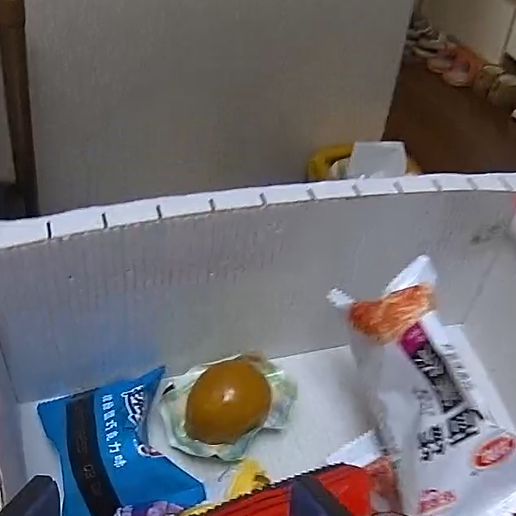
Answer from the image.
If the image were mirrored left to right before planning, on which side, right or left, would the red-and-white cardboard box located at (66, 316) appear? right
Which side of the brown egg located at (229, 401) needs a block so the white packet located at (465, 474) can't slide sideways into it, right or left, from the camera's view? right
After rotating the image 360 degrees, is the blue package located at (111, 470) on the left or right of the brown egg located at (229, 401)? left
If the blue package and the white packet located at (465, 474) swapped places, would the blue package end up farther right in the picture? yes
